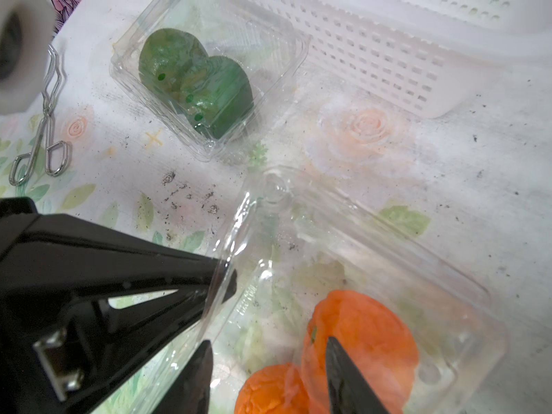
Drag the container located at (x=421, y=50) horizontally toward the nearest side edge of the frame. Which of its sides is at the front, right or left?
Right
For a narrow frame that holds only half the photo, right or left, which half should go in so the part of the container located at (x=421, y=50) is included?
Right
